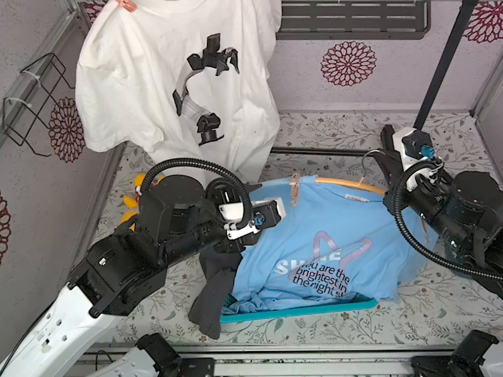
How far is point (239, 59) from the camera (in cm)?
82.5
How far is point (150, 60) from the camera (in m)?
0.668
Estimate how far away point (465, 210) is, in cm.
47.4
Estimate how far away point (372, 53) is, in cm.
112.3
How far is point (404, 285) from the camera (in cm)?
88.3
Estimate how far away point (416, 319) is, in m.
0.833
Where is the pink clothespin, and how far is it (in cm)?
(129, 4), 58.1 cm
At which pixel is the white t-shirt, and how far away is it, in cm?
(131, 66), 65.6 cm
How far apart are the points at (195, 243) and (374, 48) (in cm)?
83.5
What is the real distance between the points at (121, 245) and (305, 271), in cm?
42.7
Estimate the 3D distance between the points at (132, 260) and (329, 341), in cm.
54.1
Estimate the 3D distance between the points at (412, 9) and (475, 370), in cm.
80.2
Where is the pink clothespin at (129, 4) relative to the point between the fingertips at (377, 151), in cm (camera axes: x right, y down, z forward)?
-40.3, -22.9, -7.0
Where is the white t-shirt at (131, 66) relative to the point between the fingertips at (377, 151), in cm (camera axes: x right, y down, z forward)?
-43.1, -15.0, 0.5
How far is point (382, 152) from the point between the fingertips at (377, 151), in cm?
2.0
